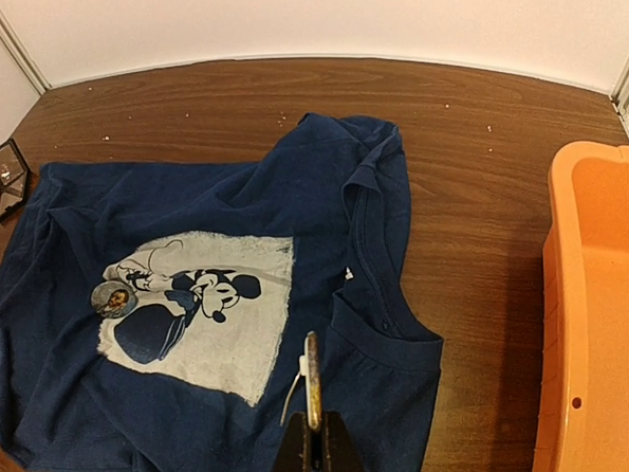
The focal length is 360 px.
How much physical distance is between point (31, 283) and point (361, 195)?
383 mm

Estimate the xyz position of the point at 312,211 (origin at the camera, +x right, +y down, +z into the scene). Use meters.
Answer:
(-0.002, -0.022, 0.319)

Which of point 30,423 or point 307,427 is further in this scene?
point 30,423

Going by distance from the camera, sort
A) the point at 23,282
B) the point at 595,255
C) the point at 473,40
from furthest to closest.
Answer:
the point at 473,40
the point at 23,282
the point at 595,255

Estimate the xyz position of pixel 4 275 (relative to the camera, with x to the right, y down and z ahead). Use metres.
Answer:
(-0.417, 0.053, 0.356)

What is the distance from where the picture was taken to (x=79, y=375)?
27.2cm

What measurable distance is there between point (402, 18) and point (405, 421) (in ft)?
1.592

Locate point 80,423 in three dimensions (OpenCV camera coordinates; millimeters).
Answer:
(-215, 172, 250)

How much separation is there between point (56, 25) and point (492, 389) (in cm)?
89.2

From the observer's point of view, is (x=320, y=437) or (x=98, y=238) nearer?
(x=320, y=437)

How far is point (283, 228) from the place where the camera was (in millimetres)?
315

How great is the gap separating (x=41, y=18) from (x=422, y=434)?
89.9 cm

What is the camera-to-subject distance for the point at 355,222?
0.307m

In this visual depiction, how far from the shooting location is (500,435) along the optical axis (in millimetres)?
217

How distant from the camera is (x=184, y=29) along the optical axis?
505 millimetres

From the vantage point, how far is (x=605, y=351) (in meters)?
0.224

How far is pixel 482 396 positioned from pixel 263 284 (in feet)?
0.644

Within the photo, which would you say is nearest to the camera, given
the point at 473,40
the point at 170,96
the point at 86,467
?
the point at 86,467

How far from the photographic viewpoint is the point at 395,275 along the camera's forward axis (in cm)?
28.8

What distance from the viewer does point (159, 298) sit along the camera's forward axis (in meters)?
0.310

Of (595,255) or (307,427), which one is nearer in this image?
(307,427)

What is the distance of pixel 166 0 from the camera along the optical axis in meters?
0.458

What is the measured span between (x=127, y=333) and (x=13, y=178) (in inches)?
16.37
